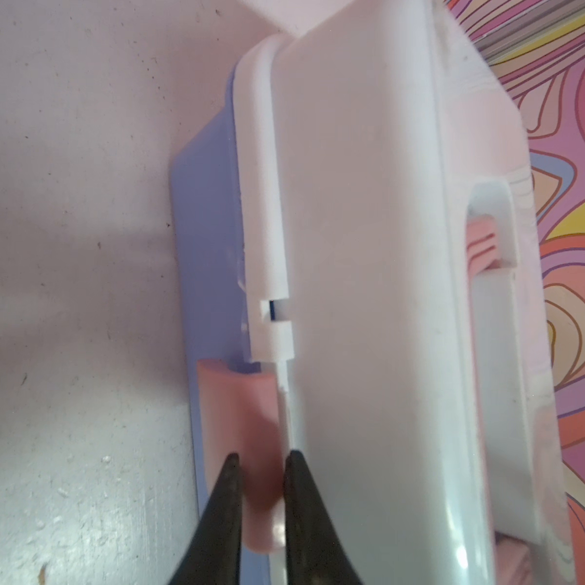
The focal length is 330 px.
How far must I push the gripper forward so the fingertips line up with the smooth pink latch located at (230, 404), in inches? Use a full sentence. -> Along the gripper's pointing direction, the smooth pink latch located at (230, 404) lies ahead of the fingertips by 0.5 in.
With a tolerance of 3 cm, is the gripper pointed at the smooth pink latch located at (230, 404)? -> Yes.
